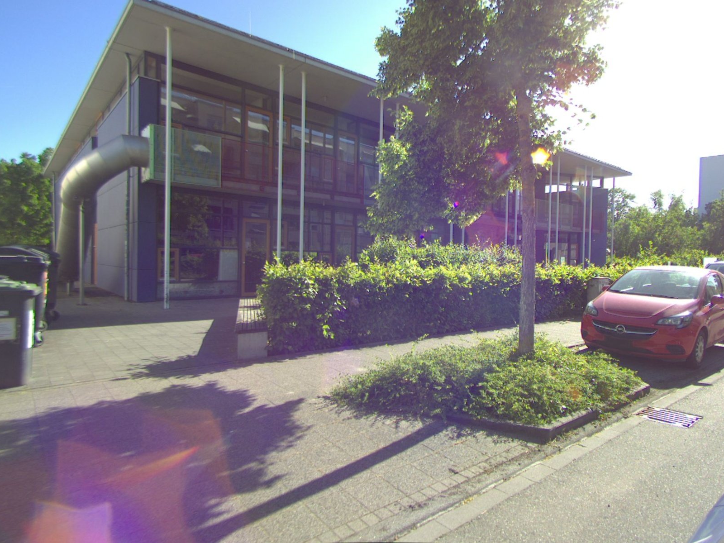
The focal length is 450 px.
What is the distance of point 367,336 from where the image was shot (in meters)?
7.60

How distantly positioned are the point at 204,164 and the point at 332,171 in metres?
4.22

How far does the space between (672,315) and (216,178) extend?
11.2m

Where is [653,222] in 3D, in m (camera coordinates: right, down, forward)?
(50.47, -8.21, 75.40)

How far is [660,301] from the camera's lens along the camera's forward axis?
6661 mm

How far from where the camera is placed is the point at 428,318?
8433 mm

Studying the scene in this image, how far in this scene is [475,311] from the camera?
9263 millimetres

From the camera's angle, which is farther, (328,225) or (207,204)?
(328,225)

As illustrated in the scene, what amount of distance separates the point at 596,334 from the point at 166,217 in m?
12.0

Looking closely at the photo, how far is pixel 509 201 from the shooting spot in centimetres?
2029

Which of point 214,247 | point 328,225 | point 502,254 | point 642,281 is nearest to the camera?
point 642,281

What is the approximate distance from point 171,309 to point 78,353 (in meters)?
4.92

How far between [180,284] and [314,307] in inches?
327

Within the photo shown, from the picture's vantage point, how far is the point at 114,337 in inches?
300

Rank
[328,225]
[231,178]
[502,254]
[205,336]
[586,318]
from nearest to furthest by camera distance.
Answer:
1. [586,318]
2. [205,336]
3. [231,178]
4. [502,254]
5. [328,225]

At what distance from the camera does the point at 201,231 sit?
14.5m

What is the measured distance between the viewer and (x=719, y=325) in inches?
272

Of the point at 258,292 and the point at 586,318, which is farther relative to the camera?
the point at 586,318

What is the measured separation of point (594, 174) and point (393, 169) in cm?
2336

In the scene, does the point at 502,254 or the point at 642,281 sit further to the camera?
the point at 502,254

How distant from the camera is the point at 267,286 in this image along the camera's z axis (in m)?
6.60

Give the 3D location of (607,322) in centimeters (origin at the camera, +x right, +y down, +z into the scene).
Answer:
(403, 81, 719)

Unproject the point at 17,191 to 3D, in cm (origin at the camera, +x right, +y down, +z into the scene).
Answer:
(-2452, -553, 3318)
